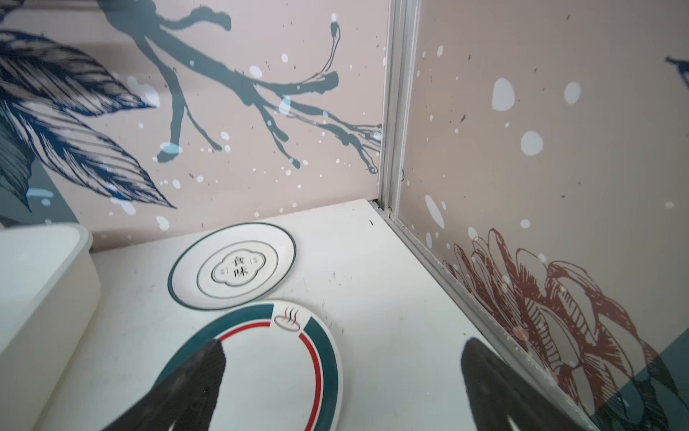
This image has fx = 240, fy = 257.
- How far is the fingertip position from the plate at (238, 262) in inches? Tell me briefly.
- Around 13.4 in to the plate at (238, 262).
